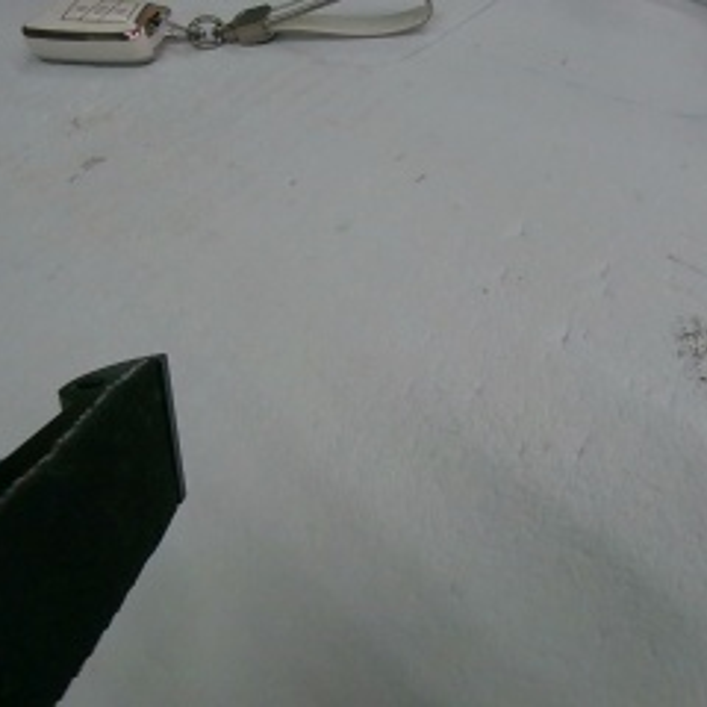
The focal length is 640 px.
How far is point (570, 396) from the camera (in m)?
0.158
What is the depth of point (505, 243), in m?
0.193
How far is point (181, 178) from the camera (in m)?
0.229
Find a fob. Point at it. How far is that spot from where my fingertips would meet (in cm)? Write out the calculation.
Where the fingertips would meet: pixel (462, 390), depth ~ 11.2 cm
Fob: pixel (89, 30), depth ~ 27.5 cm
Forward = object depth - fingertip depth = 27.5 - 11.2 = 16.3 cm
Right of the fingertips ~ -14.8 cm
Down from the fingertips ~ -14.6 cm
Straight-line distance = sqrt(forward**2 + right**2 + down**2) = sqrt(16.3**2 + (-14.8)**2 + (-14.6)**2) = 26.4 cm
